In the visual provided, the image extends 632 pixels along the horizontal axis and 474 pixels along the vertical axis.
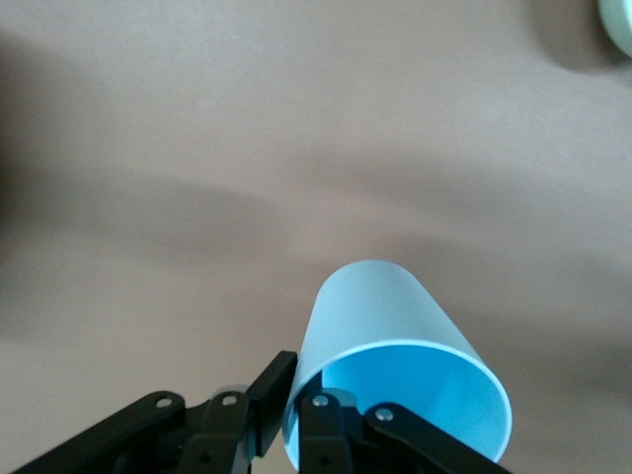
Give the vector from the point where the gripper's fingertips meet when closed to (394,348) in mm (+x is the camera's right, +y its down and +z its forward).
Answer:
(51, -5, 41)

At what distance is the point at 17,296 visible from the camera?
13.36 inches

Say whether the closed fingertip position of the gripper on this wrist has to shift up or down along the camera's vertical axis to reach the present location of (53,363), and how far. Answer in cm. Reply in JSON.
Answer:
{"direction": "down", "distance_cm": 5.6}

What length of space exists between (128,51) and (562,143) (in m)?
0.343

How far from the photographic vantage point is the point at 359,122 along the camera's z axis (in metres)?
0.299

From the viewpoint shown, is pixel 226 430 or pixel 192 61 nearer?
pixel 226 430

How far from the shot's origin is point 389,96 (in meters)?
0.293

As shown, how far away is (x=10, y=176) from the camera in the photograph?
0.997ft

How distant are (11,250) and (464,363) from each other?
1.201 feet

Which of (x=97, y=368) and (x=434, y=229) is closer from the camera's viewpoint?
(x=434, y=229)

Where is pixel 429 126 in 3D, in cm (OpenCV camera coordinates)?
(8.7, -9.0, 30.1)

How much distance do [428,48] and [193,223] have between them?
0.755ft

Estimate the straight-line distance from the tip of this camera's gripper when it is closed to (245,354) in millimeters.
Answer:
216

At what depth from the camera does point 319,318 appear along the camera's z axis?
0.534 ft

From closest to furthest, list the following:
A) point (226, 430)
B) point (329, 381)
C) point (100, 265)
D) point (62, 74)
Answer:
point (226, 430), point (329, 381), point (62, 74), point (100, 265)

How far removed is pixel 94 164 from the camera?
0.303m

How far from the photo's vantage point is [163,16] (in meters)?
0.271

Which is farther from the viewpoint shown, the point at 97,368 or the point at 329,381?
the point at 97,368

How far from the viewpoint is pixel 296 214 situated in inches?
12.66

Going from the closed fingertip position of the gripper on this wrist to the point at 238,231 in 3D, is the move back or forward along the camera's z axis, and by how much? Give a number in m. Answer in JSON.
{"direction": "forward", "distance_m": 0.161}

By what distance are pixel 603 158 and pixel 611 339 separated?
18.3cm

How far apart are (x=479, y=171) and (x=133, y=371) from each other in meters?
0.367

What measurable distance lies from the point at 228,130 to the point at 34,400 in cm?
33.4

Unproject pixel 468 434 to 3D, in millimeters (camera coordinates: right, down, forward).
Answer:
(59, 76, 150)

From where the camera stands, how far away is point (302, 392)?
131 mm

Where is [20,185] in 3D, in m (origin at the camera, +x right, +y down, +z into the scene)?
(-0.241, -0.045, 0.306)

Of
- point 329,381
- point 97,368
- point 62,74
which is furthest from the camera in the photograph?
point 97,368
